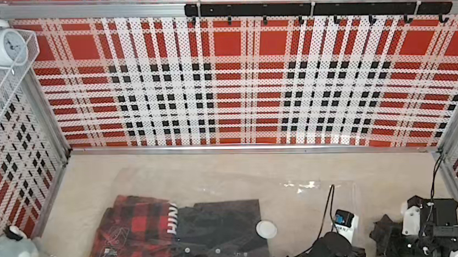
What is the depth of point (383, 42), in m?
1.01
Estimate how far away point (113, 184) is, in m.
1.16
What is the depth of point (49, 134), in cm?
118.3
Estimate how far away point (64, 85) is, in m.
1.09
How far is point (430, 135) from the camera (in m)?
1.24
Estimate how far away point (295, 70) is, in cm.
108.4
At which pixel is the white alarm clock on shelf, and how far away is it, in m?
(0, 44), 0.810 m
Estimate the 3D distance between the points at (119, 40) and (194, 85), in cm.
22.8
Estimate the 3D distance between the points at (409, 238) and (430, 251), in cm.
12.8
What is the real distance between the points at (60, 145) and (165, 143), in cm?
31.3
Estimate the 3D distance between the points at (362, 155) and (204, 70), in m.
0.54
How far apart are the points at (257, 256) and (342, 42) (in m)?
0.58
